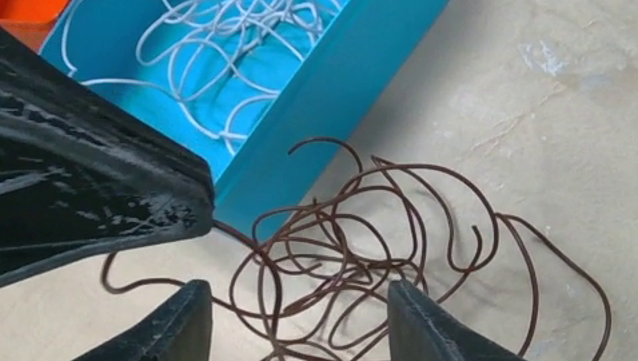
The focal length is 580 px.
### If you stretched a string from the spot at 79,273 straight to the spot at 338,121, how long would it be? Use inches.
7.8 in

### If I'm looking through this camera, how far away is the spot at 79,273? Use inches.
14.3 in

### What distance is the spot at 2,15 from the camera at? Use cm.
50.6 cm

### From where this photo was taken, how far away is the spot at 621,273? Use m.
0.227 m

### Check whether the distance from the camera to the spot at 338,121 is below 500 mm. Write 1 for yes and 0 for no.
1

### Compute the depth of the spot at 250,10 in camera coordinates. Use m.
0.357 m

